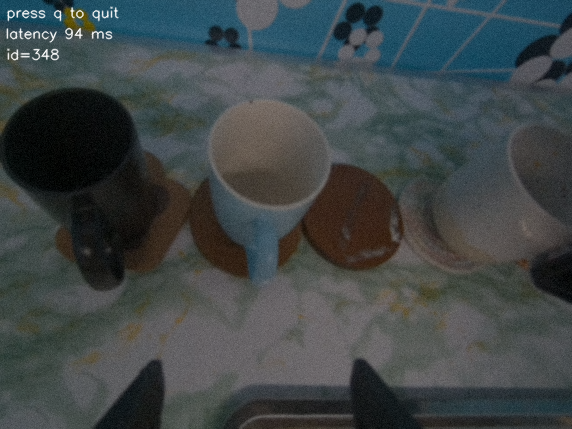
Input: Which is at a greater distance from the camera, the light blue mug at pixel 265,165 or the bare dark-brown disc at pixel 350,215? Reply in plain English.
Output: My answer is the bare dark-brown disc.
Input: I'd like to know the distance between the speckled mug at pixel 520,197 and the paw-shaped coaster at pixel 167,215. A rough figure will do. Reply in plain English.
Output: About 28 cm.
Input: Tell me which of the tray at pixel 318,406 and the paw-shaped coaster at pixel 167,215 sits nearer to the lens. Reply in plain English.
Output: I'd say the tray.
